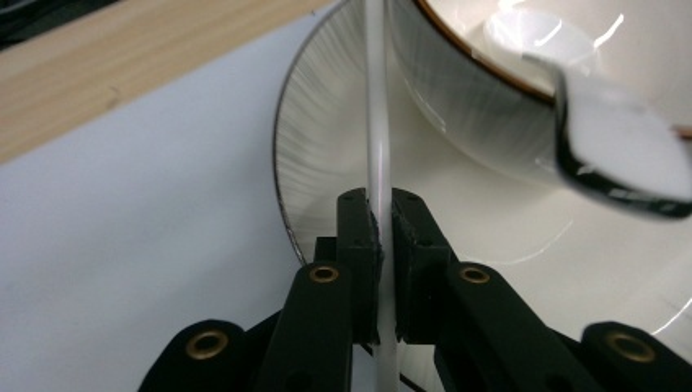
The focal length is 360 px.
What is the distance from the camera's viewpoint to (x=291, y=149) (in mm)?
119

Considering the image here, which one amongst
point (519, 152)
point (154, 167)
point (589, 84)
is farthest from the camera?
point (154, 167)

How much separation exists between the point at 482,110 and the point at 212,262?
10.5 cm

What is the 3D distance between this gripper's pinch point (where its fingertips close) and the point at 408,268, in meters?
0.039

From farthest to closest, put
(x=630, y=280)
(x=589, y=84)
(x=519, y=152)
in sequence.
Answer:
(x=630, y=280) → (x=519, y=152) → (x=589, y=84)

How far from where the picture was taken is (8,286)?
12.9 centimetres

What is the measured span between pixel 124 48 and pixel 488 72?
208mm

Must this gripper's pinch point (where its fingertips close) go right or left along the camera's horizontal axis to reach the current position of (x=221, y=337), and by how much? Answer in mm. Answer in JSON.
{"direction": "left", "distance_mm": 30}

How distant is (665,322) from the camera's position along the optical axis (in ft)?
0.373

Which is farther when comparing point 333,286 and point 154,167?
point 154,167

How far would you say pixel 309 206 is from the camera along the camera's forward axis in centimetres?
11.6

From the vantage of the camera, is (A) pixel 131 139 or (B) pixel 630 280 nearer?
(B) pixel 630 280

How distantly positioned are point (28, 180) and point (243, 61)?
10.3 cm

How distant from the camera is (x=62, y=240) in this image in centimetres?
13.6

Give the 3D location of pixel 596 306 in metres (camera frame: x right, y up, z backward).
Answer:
(0.085, -0.037, -0.119)

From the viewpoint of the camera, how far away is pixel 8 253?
0.440 ft

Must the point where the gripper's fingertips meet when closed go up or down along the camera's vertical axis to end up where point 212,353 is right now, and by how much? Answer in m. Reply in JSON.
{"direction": "down", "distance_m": 0.016}

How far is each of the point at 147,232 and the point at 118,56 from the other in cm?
12.1

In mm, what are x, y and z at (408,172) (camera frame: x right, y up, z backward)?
(25, 10, -141)

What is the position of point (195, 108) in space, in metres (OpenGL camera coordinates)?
(-0.068, 0.039, -0.158)

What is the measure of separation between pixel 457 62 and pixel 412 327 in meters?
0.059

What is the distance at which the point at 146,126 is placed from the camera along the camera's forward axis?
15.5 centimetres

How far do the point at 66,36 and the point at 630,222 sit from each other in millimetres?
295

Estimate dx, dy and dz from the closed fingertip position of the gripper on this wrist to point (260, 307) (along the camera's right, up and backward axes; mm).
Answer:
(-40, -32, -12)

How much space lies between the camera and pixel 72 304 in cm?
12.7

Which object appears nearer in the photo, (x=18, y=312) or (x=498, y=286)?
(x=498, y=286)

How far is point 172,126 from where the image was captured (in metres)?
0.155
